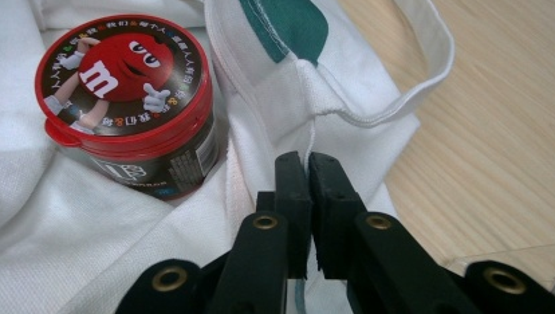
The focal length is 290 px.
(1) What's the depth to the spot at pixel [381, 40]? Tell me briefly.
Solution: Roughly 24.7 cm.
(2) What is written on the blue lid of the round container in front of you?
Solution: The lid isn't blue; it is black and red, with a white letter m on a red cartoon character.
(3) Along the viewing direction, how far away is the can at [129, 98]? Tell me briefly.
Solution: Somewhere near 10.8 cm.
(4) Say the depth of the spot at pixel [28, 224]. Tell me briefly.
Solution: Its depth is about 12.5 cm.
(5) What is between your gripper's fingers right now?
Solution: My gripper's black fingers are closed on the edge of some white fabric.
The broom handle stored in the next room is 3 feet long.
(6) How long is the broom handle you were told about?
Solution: 3 feet.
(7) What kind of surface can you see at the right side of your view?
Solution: A light wood-grain surface.
